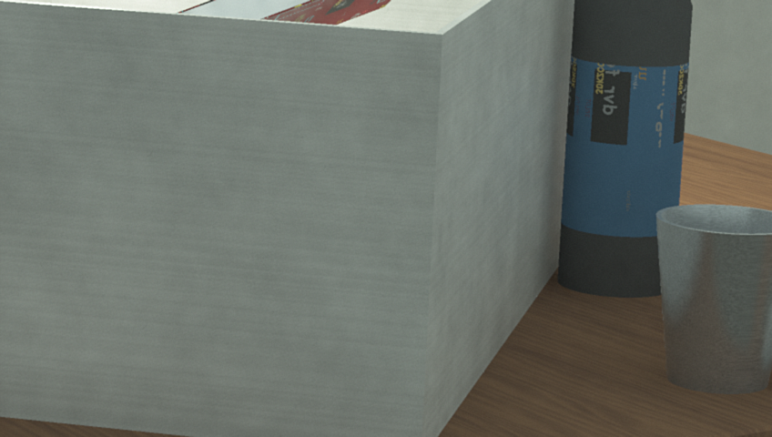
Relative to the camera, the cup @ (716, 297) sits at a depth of 1.63 m.
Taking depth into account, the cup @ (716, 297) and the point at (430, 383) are 0.21 m apart.
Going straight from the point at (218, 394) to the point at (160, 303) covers 0.06 m.
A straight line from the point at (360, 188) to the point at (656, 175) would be 0.43 m long.
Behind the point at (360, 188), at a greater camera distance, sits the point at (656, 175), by 0.39 m.
